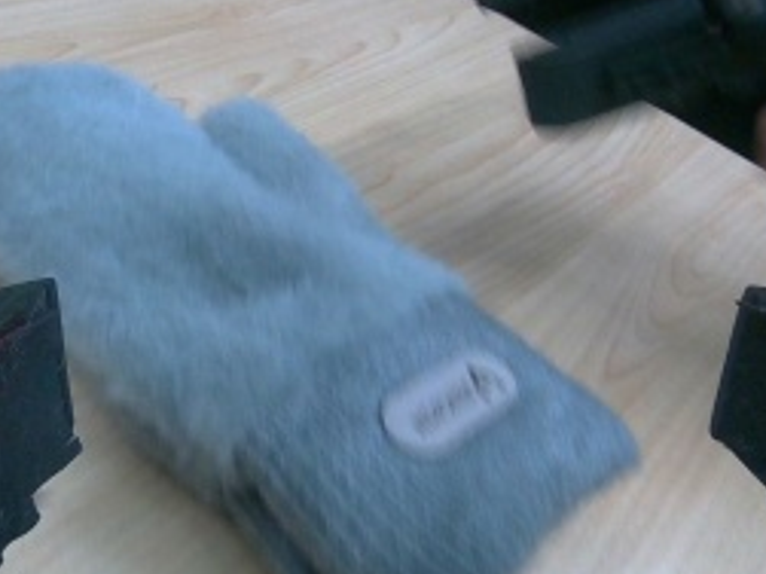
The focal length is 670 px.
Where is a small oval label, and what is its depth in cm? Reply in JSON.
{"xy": [450, 404], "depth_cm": 14.7}
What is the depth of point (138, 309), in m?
0.162
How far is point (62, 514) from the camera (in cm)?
17.6
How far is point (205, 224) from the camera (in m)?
0.172
